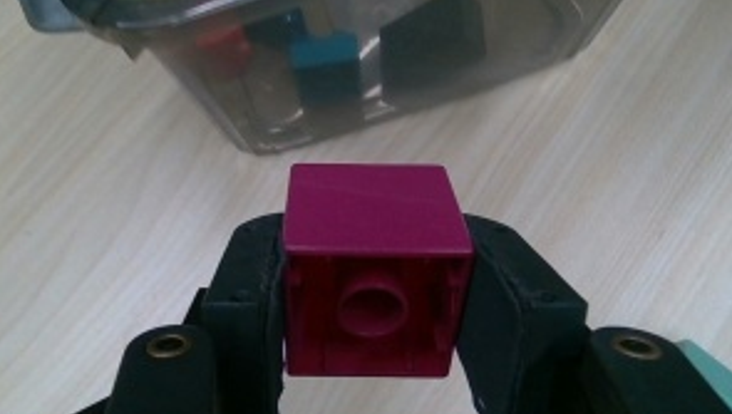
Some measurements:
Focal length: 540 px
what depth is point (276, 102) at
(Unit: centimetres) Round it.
22
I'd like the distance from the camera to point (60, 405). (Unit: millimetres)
236
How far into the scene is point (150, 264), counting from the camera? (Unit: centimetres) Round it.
26
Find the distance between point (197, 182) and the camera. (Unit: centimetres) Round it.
27
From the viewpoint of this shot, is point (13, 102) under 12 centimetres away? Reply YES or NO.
NO.
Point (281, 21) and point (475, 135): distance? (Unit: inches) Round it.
5
